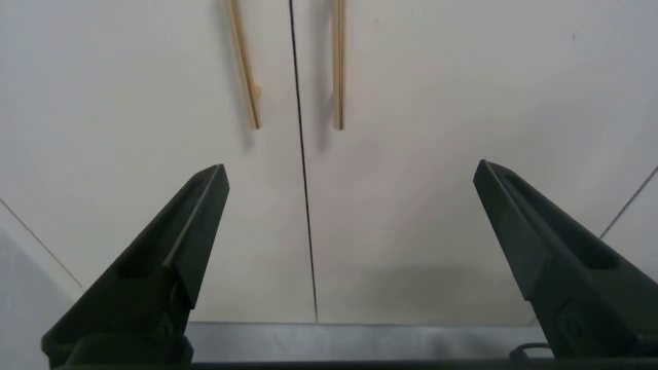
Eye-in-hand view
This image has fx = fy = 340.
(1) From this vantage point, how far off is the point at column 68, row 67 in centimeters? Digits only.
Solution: 29.2
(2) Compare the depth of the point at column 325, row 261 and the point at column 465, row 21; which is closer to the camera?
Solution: point at column 465, row 21
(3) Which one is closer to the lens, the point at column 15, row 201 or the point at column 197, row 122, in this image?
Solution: point at column 197, row 122
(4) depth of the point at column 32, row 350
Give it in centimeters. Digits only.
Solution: 50.0
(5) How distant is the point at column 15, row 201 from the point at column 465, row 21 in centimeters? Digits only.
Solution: 55.0
